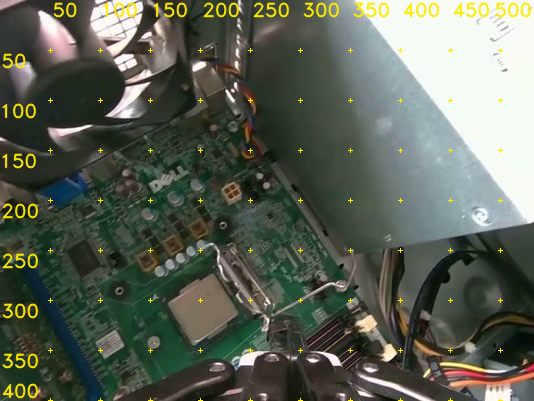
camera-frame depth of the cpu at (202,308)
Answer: Approximately 0.200 m
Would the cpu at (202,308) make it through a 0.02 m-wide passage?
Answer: Nope
